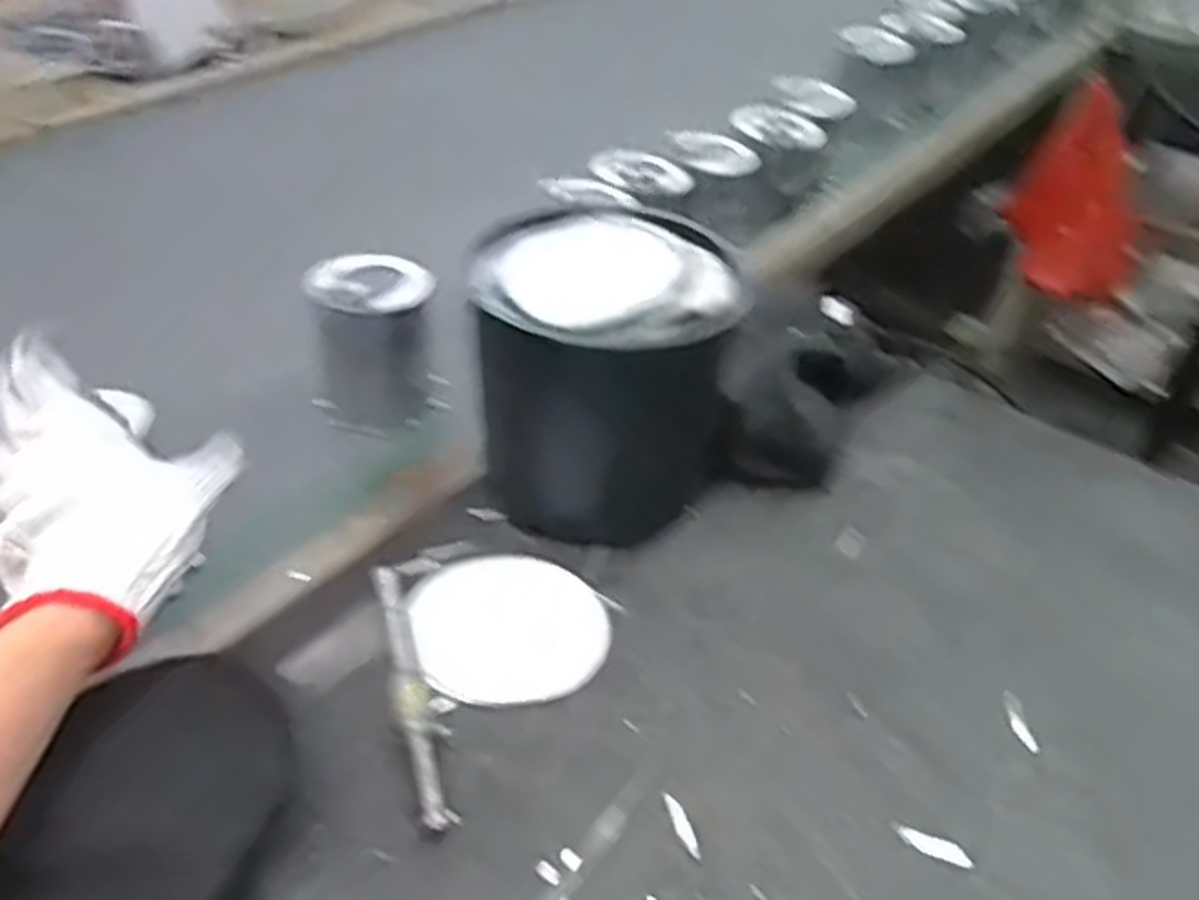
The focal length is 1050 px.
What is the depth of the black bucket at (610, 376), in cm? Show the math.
Edge pixels: (607, 208), (607, 546)
True span across the line of sight ≈ 23.5 cm
Apparent span = 546 - 208 = 338 px
Distance = focal length · true span / apparent span = 1050 · 23.5 / 338 = 73.0 cm
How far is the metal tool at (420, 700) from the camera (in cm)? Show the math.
Edge pixels: (382, 566), (448, 829)
True span across the line of sight ≈ 15.8 cm
Apparent span = √((448 - 382)² + (829 - 566)²) = 271 px
Distance = focal length · true span / apparent span = 1050 · 15.8 / 271 = 61.2 cm
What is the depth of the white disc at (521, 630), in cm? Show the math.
Edge pixels: (409, 627), (611, 627)
True span across the line of sight ≈ 12.7 cm
Apparent span = 611 - 409 = 202 px
Distance = focal length · true span / apparent span = 1050 · 12.7 / 202 = 66.0 cm
